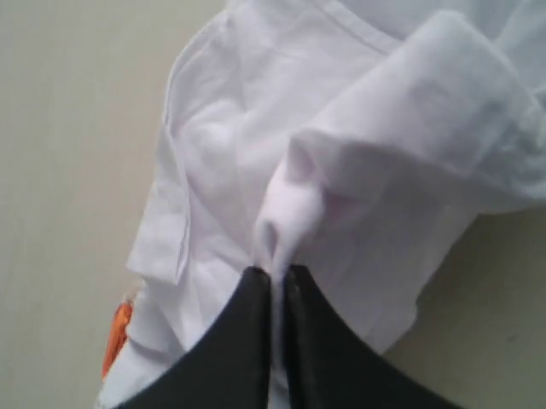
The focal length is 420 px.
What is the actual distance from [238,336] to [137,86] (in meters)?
0.245

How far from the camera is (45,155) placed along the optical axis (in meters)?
0.340

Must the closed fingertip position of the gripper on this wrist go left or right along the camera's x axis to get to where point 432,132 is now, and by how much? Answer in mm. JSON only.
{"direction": "right", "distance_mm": 52}

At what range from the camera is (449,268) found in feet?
0.613

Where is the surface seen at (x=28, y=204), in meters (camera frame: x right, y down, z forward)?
(-0.201, 0.015, 0.351)

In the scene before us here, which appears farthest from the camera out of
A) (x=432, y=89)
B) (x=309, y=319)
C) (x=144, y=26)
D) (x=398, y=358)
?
(x=144, y=26)

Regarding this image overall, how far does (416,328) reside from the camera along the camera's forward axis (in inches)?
7.57

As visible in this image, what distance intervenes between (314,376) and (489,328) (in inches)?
5.61

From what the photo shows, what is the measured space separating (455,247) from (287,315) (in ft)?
0.392

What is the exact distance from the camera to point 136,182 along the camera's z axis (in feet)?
0.943

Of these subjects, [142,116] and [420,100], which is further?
[142,116]

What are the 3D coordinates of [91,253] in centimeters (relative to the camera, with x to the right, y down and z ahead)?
(-13.1, 5.0, 30.9)

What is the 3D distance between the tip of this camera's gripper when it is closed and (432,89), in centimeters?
8.4

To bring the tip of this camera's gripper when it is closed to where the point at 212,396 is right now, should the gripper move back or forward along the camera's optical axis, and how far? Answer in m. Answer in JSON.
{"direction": "back", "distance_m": 0.059}

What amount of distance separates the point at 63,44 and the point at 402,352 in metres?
0.321

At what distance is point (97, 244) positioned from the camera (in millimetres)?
306

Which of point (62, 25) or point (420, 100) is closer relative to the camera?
point (420, 100)

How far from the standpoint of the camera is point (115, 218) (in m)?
0.297

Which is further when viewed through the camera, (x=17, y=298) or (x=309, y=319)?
(x=17, y=298)

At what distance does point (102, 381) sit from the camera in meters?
0.299

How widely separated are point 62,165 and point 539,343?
0.323 m

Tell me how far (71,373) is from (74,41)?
251 mm

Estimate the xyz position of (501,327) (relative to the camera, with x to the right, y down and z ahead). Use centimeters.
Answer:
(9.5, 5.9, 17.6)

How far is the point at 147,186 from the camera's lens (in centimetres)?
28.2

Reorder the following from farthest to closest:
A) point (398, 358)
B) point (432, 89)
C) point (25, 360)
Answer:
point (25, 360) > point (398, 358) > point (432, 89)

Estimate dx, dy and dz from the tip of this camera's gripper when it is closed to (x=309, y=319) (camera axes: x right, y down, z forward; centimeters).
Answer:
(0.6, -0.4, -3.3)

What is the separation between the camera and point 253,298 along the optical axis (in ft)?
0.312
